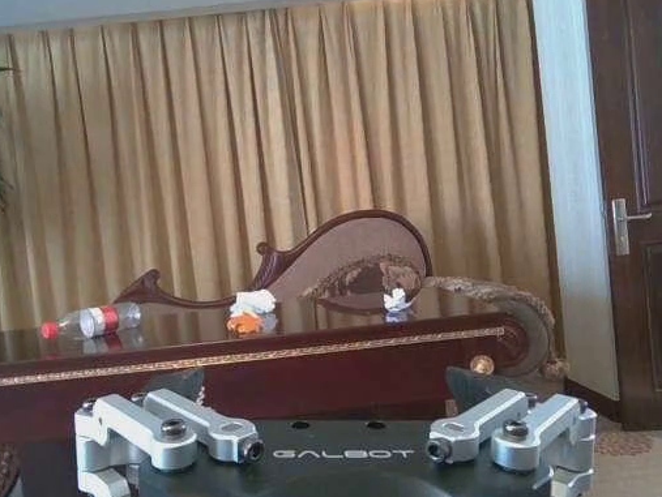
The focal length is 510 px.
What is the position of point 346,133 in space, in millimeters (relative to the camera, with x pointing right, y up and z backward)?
(89, 686, -3092)

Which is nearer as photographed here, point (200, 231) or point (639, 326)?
point (639, 326)

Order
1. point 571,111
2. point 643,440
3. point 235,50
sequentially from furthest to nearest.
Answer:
point 235,50 → point 571,111 → point 643,440

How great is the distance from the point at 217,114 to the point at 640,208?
220.6cm

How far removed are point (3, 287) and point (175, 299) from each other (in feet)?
4.068

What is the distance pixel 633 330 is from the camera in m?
2.230

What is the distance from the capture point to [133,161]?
2.973 m

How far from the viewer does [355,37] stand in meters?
3.095

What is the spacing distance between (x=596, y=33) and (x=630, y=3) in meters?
0.167

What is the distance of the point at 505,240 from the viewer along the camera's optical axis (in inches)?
125.19

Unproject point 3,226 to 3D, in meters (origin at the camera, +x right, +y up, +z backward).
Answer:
(-1.938, 0.132, -2.903)

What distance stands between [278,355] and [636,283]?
1903mm

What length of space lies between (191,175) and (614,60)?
2.178 metres

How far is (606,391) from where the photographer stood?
2.395 metres

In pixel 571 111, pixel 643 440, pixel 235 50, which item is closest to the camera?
pixel 643 440

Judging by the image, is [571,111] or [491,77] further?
[491,77]

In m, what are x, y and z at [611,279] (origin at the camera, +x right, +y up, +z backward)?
(1.195, -0.135, -2.243)

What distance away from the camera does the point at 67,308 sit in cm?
291.0

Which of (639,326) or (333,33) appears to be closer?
(639,326)

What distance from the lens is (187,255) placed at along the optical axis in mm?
3011

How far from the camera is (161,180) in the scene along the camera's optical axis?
9.782ft

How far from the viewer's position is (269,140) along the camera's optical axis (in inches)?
117.88

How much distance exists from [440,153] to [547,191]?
684 millimetres
